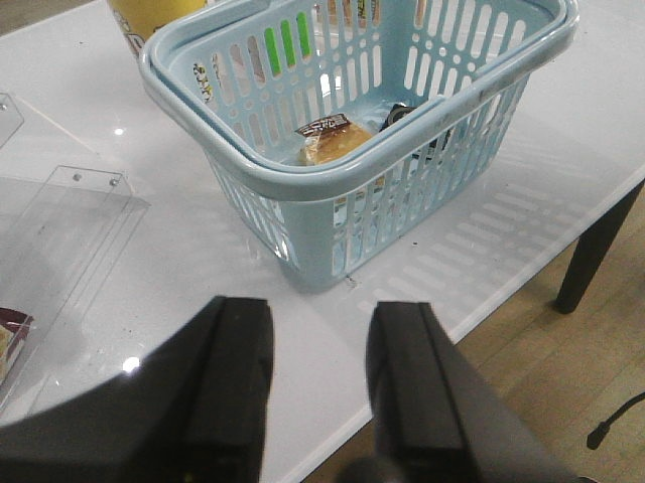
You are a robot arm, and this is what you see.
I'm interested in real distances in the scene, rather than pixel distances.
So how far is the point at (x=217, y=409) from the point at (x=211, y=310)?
A straight line from the point at (x=217, y=409) to the point at (x=211, y=310) would be 3 centimetres long.

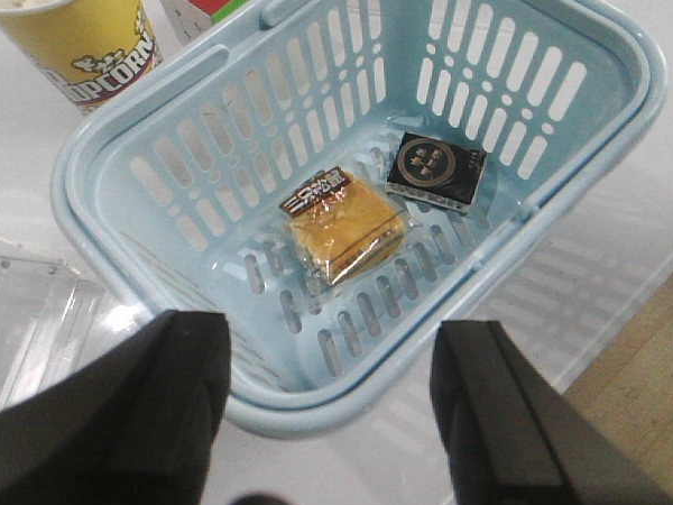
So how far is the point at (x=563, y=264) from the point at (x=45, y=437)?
A straight line from the point at (x=563, y=264) to the point at (x=45, y=437) would be 45 centimetres long.

